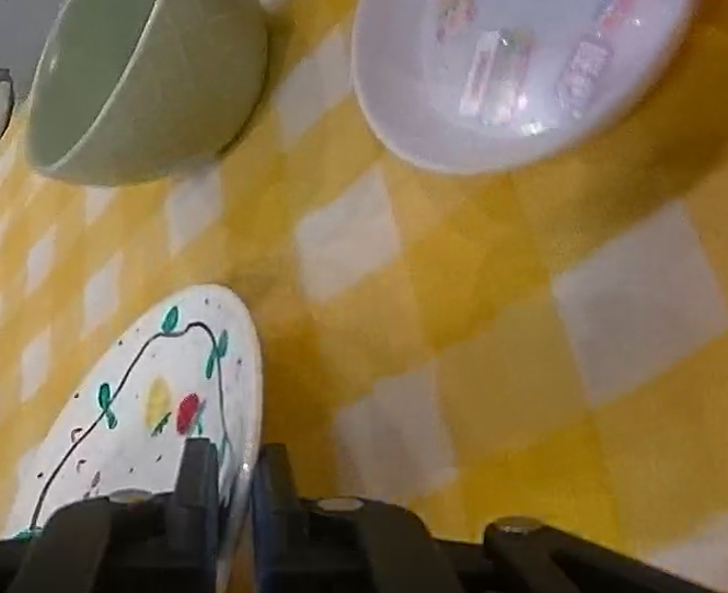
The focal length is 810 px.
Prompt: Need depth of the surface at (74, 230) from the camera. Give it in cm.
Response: roughly 34.4 centimeters

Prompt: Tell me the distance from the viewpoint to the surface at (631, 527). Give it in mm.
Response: roughly 131 millimeters

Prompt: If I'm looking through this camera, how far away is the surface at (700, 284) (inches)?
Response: roughly 5.3 inches

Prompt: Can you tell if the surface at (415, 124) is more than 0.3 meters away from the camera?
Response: no

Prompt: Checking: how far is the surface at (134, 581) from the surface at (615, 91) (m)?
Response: roughly 0.116 meters

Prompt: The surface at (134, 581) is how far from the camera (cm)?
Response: roughly 8.8 centimeters

